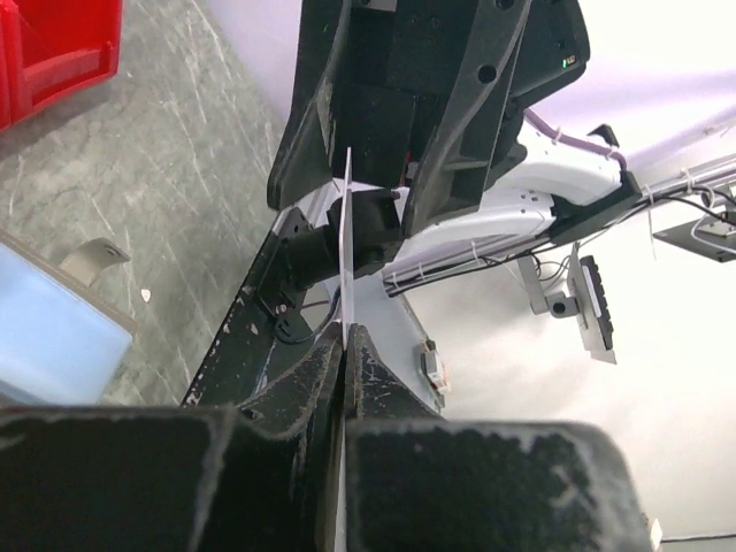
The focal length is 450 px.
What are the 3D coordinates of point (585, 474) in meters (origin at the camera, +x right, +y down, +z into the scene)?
(0.016, 0.014, 0.032)

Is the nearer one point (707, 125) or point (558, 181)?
point (558, 181)

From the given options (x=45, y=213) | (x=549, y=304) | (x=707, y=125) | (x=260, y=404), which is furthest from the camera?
(x=549, y=304)

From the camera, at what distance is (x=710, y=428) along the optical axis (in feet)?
3.483

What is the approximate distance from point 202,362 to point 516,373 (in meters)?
0.943

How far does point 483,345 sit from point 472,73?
1.023 m

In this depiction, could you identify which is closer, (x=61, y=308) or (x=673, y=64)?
(x=61, y=308)

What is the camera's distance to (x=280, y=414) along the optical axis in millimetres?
75

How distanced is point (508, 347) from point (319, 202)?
0.673 m

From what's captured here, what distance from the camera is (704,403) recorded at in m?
1.042

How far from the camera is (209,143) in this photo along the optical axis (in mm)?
504

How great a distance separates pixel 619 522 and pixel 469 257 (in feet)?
2.704

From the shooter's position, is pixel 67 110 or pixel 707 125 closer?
pixel 67 110

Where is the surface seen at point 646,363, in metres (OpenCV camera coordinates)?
(0.649, 0.197, 1.034)

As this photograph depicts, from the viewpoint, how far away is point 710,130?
0.698m

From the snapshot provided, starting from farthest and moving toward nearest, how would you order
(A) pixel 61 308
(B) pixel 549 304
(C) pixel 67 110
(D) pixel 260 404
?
(B) pixel 549 304, (C) pixel 67 110, (A) pixel 61 308, (D) pixel 260 404

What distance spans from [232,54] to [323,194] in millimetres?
237

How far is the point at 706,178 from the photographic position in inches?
27.84

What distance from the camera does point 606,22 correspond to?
0.606 meters

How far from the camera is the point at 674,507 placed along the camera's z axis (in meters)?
1.163

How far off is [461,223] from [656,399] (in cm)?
87.9

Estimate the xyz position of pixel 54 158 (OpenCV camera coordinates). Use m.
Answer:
(-0.224, -0.087, 0.319)

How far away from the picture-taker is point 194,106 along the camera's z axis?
0.502 metres
